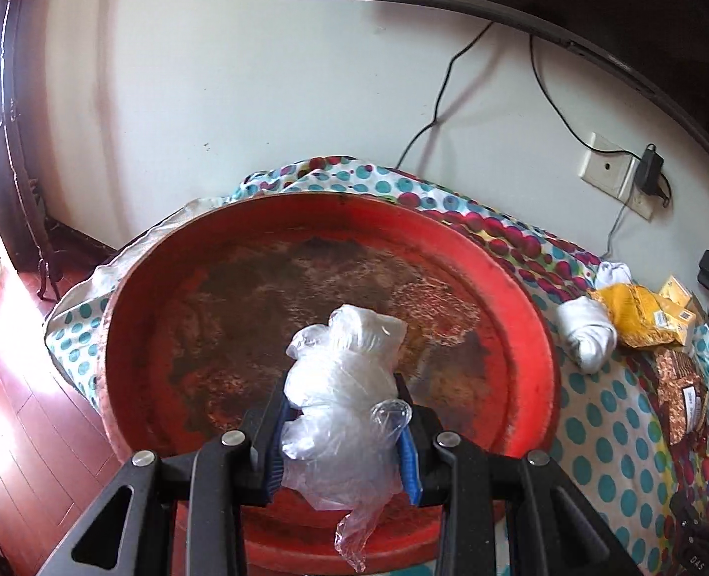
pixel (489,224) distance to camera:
38 cm
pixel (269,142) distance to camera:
54 cm
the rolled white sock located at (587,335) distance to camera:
20 cm
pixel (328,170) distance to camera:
46 cm
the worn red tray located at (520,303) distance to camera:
23 cm
